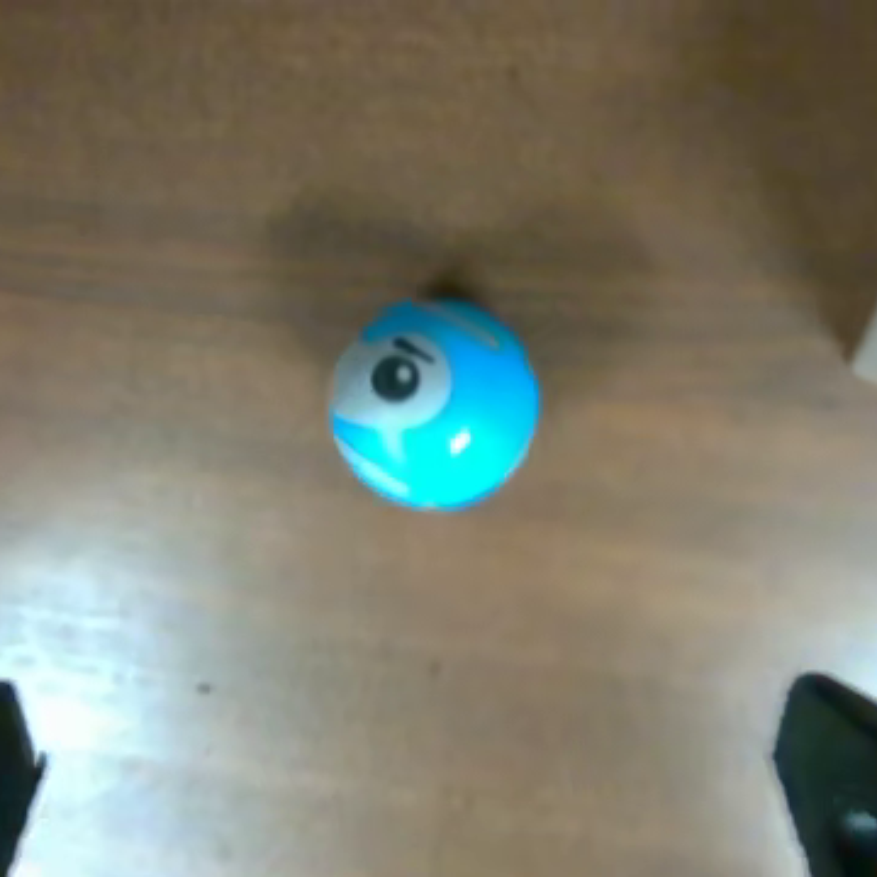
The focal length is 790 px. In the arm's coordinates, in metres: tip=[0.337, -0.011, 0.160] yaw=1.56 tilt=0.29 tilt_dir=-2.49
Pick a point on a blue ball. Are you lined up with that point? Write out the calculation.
Blue ball: pixel (437, 393)
Where the gripper would land: (492, 464)
Gap right in the image: about -0.014 m
Gap up in the image: about 0.021 m
Image right, in the arm's axes = (cos(yaw), sin(yaw)) = (cos(1.56), sin(1.56)) = (0.011, 1.000)
Image up, in the arm's axes = (-sin(yaw), cos(yaw)) = (-1.000, 0.011)
Move = gap right * image right + gap up * image up = -0.014 * (0.011, 1.000) + 0.021 * (-1.000, 0.011) = (-0.021, -0.014) m
New position = tip + move = (0.337, -0.011) + (-0.021, -0.014) = (0.316, -0.025) m
Length of the move = sqrt((-0.021)^2 + (-0.014)^2) = 0.025 m
Lined up (within 0.02 m)? 0.025 >= 0.02, so no
